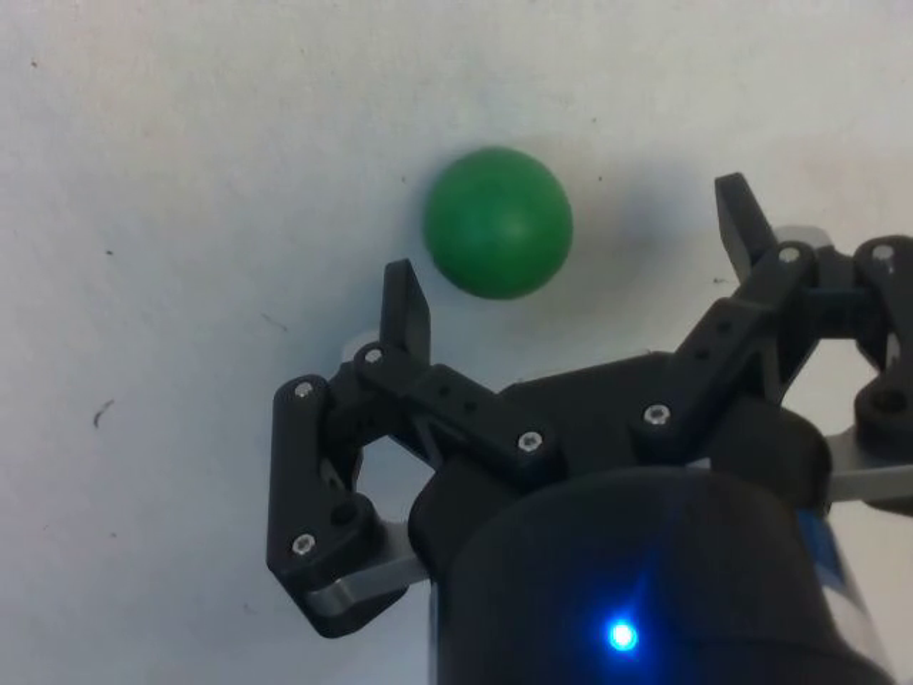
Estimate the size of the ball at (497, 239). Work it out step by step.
Physical size ~ 4.3 cm
Edges: (497, 147), (497, 298)
Size in the image = 298 - 147 = 151 px
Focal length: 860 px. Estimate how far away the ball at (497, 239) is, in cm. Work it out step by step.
Distance = focal length * physical size / size in the image = 860 * 4.3 / 151 = 24.5 cm
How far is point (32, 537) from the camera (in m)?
0.361
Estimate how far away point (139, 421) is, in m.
0.323
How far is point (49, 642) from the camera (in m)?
0.409
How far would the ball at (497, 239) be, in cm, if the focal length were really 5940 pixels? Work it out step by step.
Distance = focal length * physical size / size in the image = 5940 * 4.3 / 151 = 169.2 cm
